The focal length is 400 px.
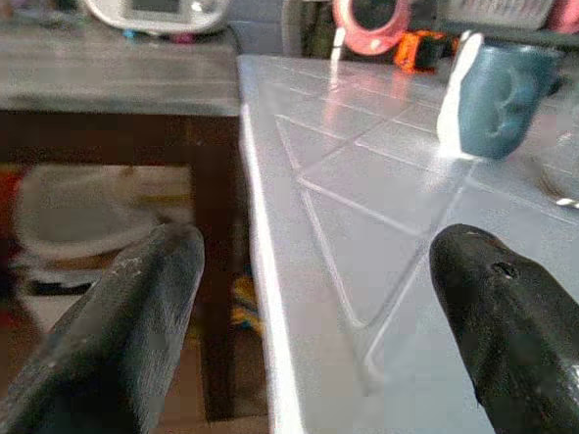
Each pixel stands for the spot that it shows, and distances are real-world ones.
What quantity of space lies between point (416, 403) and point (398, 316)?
4.2 centimetres

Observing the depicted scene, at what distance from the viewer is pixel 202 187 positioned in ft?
1.747

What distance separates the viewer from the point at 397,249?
21.2 cm

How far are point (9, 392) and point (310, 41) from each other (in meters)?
0.964

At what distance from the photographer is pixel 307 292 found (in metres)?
0.179

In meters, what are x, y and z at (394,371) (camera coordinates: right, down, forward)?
(0.038, 0.056, 0.141)

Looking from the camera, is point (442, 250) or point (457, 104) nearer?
point (442, 250)

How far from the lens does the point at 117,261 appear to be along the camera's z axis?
0.077 meters

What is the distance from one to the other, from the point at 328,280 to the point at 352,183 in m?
0.117

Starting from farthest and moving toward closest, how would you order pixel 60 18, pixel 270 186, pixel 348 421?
1. pixel 60 18
2. pixel 270 186
3. pixel 348 421

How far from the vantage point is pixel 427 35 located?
2.303 feet

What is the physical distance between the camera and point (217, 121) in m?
0.477

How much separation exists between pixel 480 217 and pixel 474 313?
0.658ft

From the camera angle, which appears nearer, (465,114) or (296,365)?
(296,365)

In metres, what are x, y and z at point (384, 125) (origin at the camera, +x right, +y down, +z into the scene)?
(0.101, -0.097, 0.424)

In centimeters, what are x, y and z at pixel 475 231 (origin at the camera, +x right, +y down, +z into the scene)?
(4.4, 0.4, 9.4)

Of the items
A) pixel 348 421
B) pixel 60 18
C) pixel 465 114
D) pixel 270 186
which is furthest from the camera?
pixel 60 18

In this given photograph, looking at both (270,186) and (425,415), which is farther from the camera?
(270,186)

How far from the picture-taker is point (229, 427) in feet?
2.775

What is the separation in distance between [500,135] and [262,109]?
242 millimetres

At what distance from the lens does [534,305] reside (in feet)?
0.215

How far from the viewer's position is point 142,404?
68mm

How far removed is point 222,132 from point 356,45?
39.2cm
